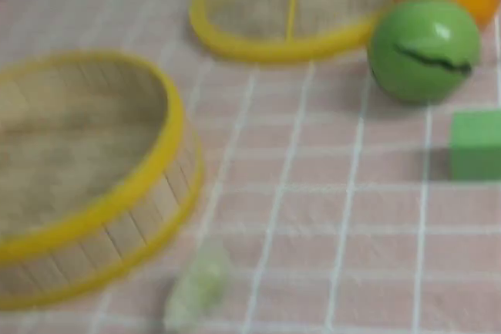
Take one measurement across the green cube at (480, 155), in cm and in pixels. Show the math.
Real span ≈ 4.5 cm
Opposite edges: (480, 111), (480, 180)
Span in the image = 180 − 111 = 69 px
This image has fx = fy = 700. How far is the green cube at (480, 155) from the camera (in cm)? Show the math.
Depth = focal length × real span ÷ span in the image = 700 × 4.5 ÷ 69 = 45.7 cm
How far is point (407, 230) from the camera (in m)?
0.449
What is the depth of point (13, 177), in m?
0.526
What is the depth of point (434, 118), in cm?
51.2
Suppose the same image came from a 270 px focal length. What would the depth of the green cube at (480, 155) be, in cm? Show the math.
Depth = focal length × real span ÷ span in the image = 270 × 4.5 ÷ 69 = 17.6 cm
